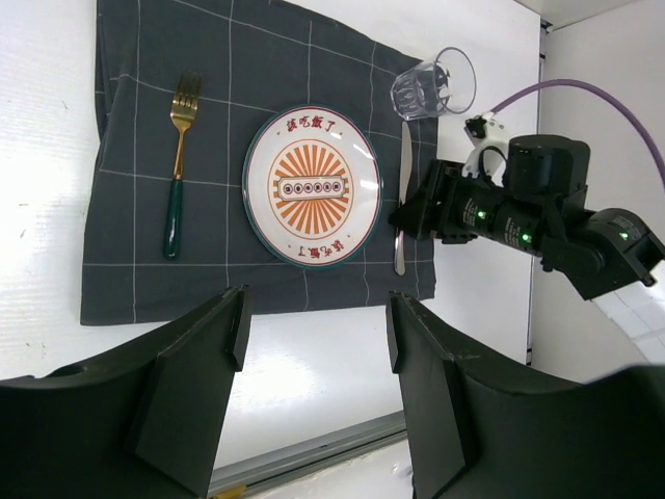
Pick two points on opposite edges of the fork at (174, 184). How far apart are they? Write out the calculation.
Real size ≈ 19.0 cm
Edges: (165, 256), (189, 73)
Apparent size = sqrt((189 - 165)^2 + (256 - 73)^2) = 185 px
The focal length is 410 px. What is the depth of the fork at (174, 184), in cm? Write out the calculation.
Depth = focal length * real size / apparent size = 410 * 19.0 / 185 = 42.1 cm
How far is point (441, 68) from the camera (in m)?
0.547
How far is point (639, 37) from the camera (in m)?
0.713
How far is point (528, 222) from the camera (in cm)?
43.1
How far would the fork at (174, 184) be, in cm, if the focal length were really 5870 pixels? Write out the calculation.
Depth = focal length * real size / apparent size = 5870 * 19.0 / 185 = 602.9 cm
